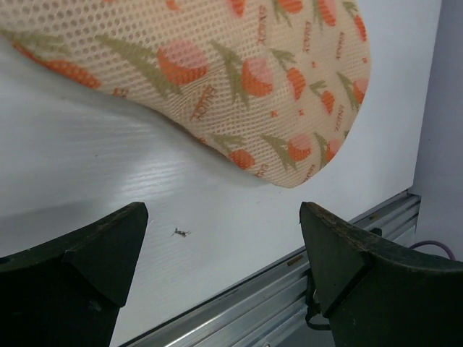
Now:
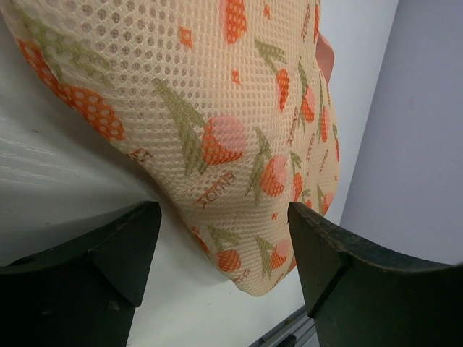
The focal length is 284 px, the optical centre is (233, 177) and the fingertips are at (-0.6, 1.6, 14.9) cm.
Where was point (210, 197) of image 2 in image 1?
[201, 111]
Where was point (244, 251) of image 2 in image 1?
[254, 150]
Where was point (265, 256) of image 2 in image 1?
[281, 151]
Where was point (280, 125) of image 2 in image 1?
[242, 30]
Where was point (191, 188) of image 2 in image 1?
[183, 107]
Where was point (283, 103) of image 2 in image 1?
[242, 7]
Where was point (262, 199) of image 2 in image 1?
[251, 101]
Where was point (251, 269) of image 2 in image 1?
[268, 164]
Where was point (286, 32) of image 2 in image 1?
out of view
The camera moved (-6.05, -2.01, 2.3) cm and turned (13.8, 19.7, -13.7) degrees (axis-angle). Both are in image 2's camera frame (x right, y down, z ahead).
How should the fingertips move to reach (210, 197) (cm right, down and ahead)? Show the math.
Match in image 1: (201, 111)
Lens distortion: small
Corrected for the turn = (201, 111) rotated by (-13.8, -19.7, 13.7) degrees = (107, 159)
Disparity in x = 107 - 210 = -103 px
Pixels from centre = 107 - 233 = -126 px
Depth = (focal length · move right - pixels from centre · move ahead) / disparity = (284 · (-6.05) - (-126) · 2.3) / (-103) = (-1718.2 - (-289.8)) / (-103) = -1428.4 / (-103) = 13.9 cm
Right of the camera = (x - centre x) · depth / focal length = (210 - 233) · 13.9 / 284 = -1.1 cm
Down from the camera = (y - centre y) · depth / focal length = (197 - 177) · 13.9 / 284 = 1.0 cm
From the fingertips = (right, down, depth) - fingertips = (-1.1, 1.0, 13.9) - (-0.6, 1.6, 14.9) = (-0.5, -0.6, -1.0) cm
Is that point where the fingertips would close? maybe
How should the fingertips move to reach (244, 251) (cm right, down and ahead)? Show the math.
Match in image 1: (254, 150)
Lens distortion: small
Corrected for the turn = (254, 150) rotated by (-13.8, -19.7, 13.7) degrees = (152, 213)
Disparity in x = 152 - 244 = -92 px
Pixels from centre = 152 - 233 = -81 px
Depth = (focal length · move right - pixels from centre · move ahead) / disparity = (284 · (-6.05) - (-81) · 2.3) / (-92) = (-1718.2 - (-186.3)) / (-92) = -1531.9 / (-92) = 16.7 cm
Right of the camera = (x - centre x) · depth / focal length = (244 - 233) · 16.7 / 284 = 0.6 cm
Down from the camera = (y - centre y) · depth / focal length = (251 - 177) · 16.7 / 284 = 4.4 cm
From the fingertips = (right, down, depth) - fingertips = (0.6, 4.4, 16.7) - (-0.6, 1.6, 14.9) = (1.2, 2.8, 1.8) cm
Is that point where the fingertips would close? no
